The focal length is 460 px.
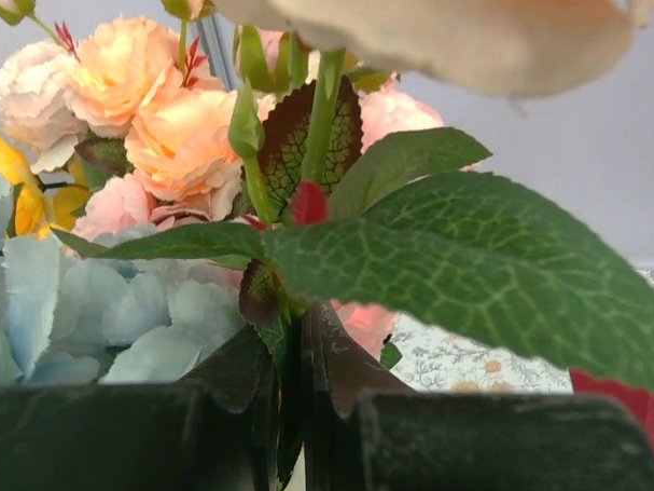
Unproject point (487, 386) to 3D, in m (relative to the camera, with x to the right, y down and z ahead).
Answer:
(0.195, 0.172, 0.571)

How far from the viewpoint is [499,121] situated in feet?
2.056

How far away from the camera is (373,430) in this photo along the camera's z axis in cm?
3.1

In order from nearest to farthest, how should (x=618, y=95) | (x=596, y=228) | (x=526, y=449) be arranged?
1. (x=526, y=449)
2. (x=618, y=95)
3. (x=596, y=228)

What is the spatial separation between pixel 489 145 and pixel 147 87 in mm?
536

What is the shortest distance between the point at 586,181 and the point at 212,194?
1.984 ft

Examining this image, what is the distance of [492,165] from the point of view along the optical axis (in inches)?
26.12

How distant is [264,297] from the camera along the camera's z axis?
0.101m

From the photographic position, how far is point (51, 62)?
0.248m

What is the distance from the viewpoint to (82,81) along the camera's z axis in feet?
0.694

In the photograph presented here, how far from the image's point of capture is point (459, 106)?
2.050 ft

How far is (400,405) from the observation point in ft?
0.106

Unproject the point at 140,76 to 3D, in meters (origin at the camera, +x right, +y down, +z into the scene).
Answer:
(-0.087, -0.079, 0.212)

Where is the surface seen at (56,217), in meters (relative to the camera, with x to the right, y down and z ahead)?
(-0.155, -0.016, 0.257)

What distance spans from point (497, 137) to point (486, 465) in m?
0.668

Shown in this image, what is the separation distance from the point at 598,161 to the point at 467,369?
330mm

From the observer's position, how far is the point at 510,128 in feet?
2.068

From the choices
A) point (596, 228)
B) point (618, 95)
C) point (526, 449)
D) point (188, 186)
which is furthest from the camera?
point (596, 228)

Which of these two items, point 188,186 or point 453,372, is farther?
point 453,372

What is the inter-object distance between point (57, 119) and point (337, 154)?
0.653 ft

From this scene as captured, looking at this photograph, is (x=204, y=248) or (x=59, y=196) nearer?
(x=204, y=248)

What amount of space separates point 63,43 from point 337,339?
0.275 metres

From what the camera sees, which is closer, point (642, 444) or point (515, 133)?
point (642, 444)
